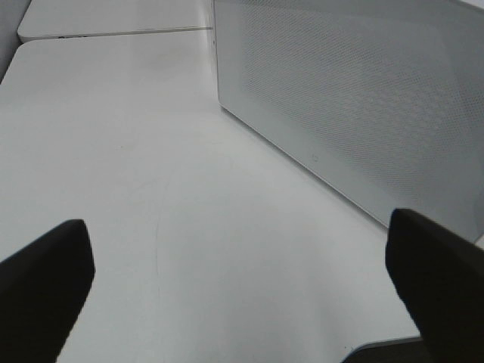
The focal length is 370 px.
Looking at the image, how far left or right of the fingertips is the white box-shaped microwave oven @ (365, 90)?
10.6 cm to the right.

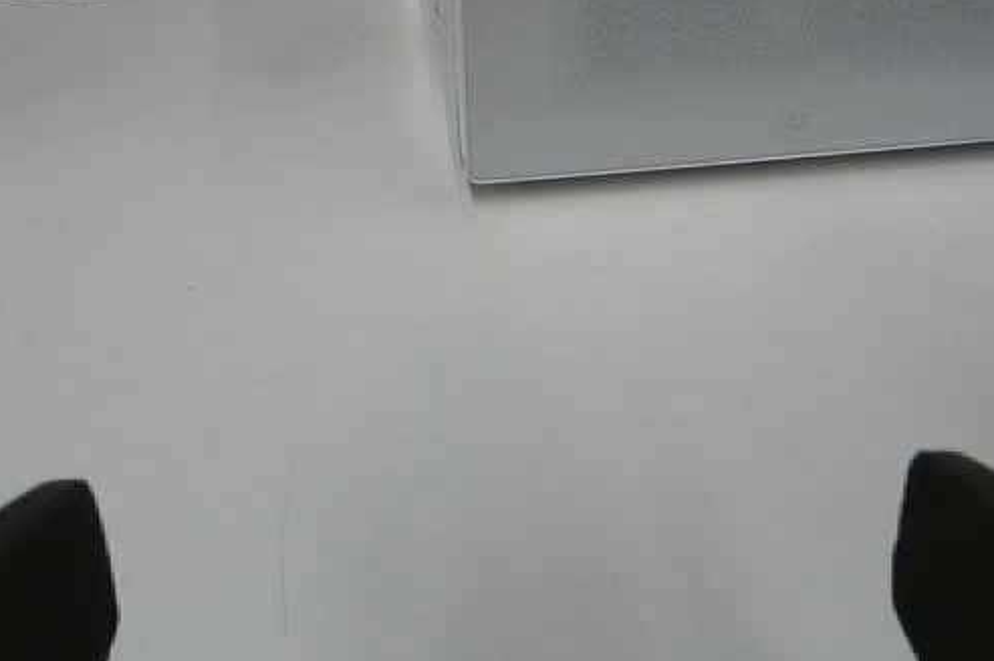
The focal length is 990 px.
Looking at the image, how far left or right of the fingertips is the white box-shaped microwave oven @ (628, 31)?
6.4 cm to the right.

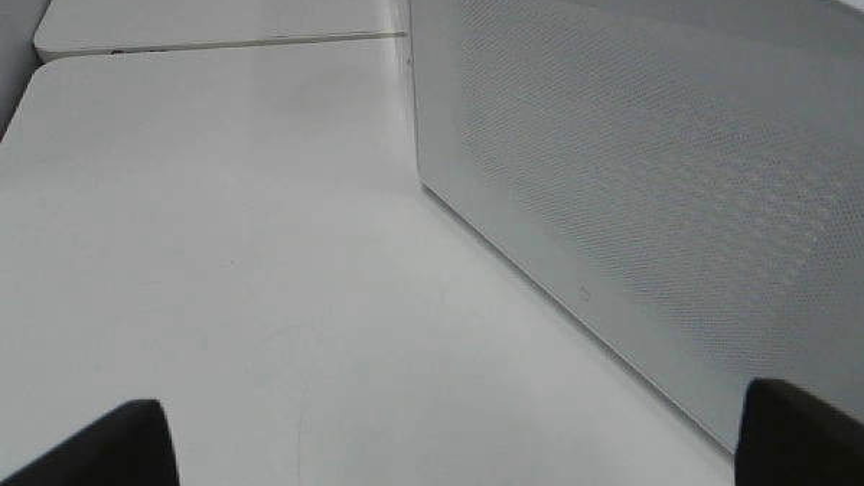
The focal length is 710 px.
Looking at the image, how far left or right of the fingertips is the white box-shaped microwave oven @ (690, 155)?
10.4 cm to the right.

